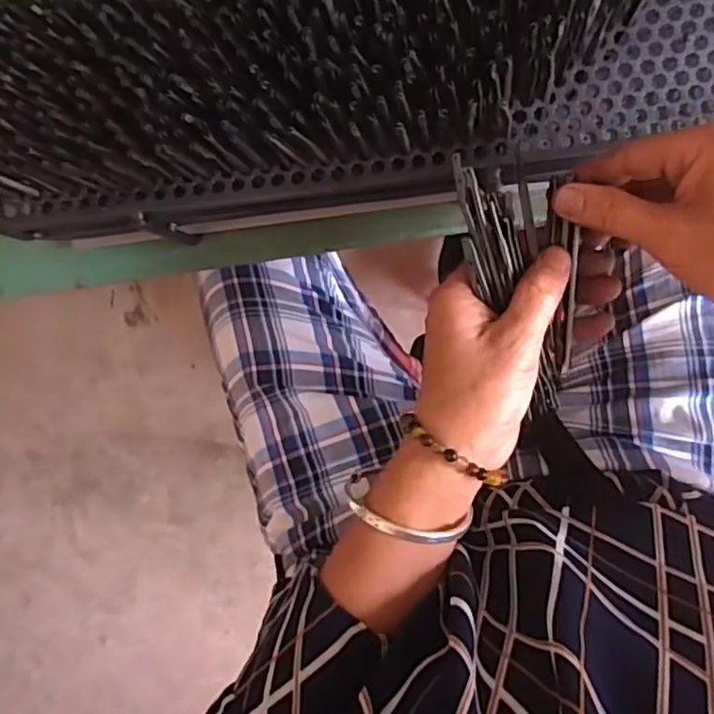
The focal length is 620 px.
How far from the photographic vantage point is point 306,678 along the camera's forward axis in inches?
12.02

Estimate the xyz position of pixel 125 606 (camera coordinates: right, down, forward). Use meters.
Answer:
(-0.412, 0.441, 1.207)

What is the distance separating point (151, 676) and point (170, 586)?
166mm

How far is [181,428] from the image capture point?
3.777 ft

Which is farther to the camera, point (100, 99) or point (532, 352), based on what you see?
point (100, 99)

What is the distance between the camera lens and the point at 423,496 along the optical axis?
0.934 ft

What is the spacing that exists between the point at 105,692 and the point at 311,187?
48.67 inches

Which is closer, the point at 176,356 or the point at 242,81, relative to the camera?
the point at 242,81

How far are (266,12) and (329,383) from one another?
0.290 metres

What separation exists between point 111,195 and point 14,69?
81 mm

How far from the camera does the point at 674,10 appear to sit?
0.991ft

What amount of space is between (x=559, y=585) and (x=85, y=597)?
1157 mm

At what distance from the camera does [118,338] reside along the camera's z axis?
114.5cm

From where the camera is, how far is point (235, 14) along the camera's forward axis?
1.009 ft

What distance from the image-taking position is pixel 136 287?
3.713 ft

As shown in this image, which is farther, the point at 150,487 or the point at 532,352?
the point at 150,487

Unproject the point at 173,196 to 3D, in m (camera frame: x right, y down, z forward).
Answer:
(-0.108, -0.097, 0.368)

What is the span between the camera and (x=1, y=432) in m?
1.237

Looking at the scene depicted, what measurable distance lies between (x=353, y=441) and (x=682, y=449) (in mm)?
238

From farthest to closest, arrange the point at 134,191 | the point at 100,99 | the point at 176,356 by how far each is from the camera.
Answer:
the point at 176,356 > the point at 134,191 > the point at 100,99

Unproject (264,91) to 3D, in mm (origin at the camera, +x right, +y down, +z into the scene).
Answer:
(-47, -137, 308)

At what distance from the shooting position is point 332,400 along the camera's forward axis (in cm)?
49.3

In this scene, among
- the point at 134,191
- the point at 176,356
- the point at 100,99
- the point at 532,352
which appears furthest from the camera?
the point at 176,356
